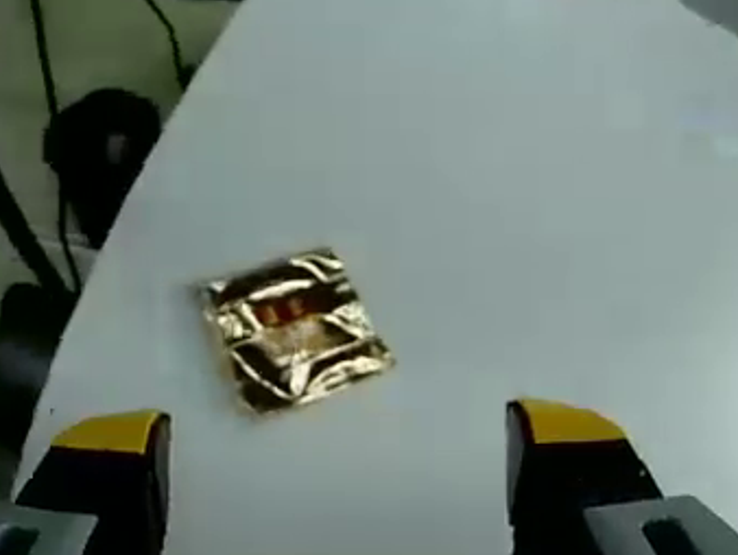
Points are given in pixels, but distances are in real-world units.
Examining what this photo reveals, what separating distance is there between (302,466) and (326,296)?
0.072 meters

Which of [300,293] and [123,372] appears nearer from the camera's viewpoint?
[123,372]

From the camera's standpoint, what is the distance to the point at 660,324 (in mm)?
222

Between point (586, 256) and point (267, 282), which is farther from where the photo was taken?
point (586, 256)

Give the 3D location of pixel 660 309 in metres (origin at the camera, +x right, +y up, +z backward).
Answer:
(0.166, -0.025, -0.228)

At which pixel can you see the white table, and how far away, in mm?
(549, 110), 315 mm

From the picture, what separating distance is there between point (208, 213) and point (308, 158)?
6.3cm

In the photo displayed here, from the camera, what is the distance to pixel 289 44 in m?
0.299

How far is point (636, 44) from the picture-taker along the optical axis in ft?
1.510

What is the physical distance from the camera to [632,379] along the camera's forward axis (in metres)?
0.200

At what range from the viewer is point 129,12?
1.553 m

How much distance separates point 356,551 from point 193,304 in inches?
4.55

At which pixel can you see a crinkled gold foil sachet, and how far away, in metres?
(298, 326), 0.184 metres

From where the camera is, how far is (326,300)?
0.634 ft

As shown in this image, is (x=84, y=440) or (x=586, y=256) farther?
(x=586, y=256)

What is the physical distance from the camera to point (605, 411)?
7.41 inches

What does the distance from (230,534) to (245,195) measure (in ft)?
0.501

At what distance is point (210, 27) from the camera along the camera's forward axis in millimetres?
1552

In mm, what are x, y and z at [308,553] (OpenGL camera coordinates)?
(-19, -97, -139)
